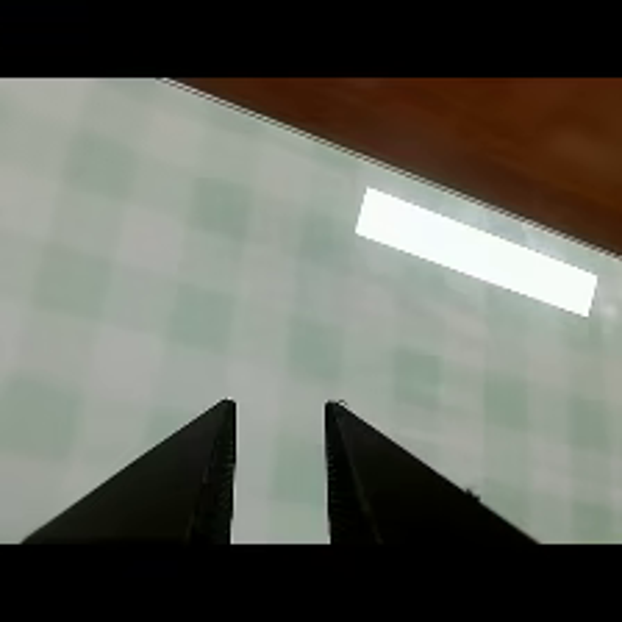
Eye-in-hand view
distance from pixel (x=395, y=201) to pixel (x=551, y=448) (centimeters) = 21
farther of pixel (x=395, y=201) and pixel (x=87, y=204) = pixel (x=395, y=201)
distance camera to pixel (x=381, y=376) (centimeters) = 44
pixel (x=381, y=376) to pixel (x=87, y=204) dist (centimeters) = 21
pixel (x=578, y=298) depth estimate (centimeters) = 53
